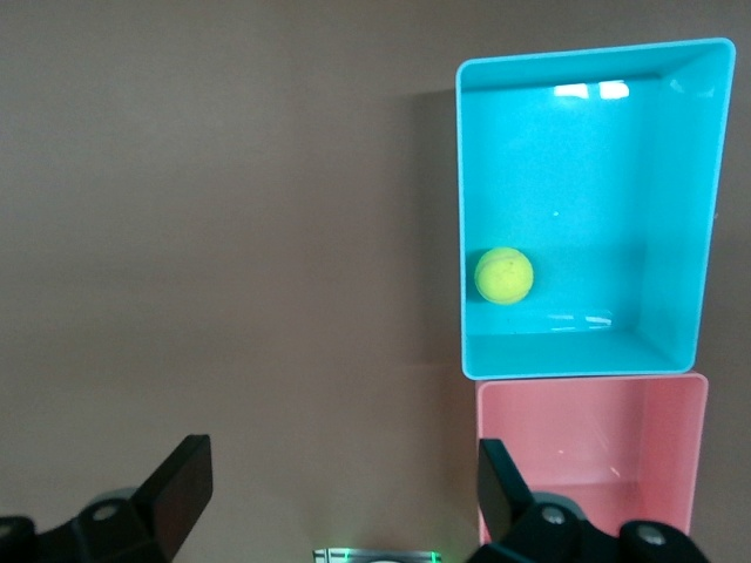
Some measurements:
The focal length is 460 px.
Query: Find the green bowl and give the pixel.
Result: not found
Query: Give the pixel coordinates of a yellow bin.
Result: not in this picture
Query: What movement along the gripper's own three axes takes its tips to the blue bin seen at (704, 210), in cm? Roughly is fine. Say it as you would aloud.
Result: right: thirty-three centimetres, then up: ten centimetres, then forward: twenty-eight centimetres
